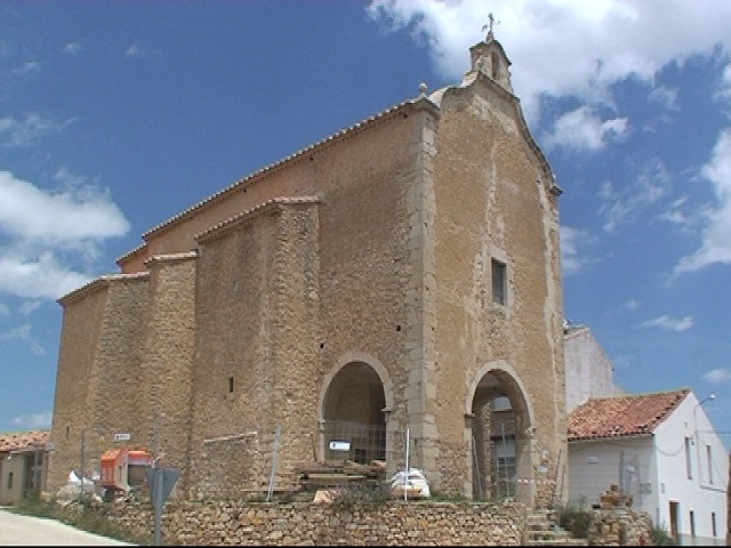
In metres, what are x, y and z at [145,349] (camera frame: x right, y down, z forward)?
(-6.11, 2.11, 23.64)

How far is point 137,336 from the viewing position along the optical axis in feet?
84.1

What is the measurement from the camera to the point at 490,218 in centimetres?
2197

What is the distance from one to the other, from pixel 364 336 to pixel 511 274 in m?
4.92

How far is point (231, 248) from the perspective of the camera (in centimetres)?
2248

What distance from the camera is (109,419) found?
2458 centimetres

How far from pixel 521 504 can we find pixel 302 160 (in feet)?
34.2

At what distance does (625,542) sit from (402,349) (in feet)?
19.8

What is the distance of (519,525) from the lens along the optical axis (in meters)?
17.6

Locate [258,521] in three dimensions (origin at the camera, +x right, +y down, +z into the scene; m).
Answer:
(-2.07, 4.79, 16.45)

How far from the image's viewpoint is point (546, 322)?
77.8ft

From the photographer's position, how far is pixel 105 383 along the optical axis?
25.0 m

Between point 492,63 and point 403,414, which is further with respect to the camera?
point 492,63

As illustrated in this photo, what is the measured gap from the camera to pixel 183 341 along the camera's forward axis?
23.6m

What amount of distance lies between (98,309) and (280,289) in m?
9.05

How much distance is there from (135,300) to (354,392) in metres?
8.10

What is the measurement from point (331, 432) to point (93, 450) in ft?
26.6

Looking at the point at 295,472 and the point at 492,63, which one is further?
the point at 492,63

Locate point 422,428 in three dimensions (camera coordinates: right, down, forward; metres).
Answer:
(1.21, 3.30, 18.05)

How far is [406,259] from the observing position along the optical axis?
19.4 metres
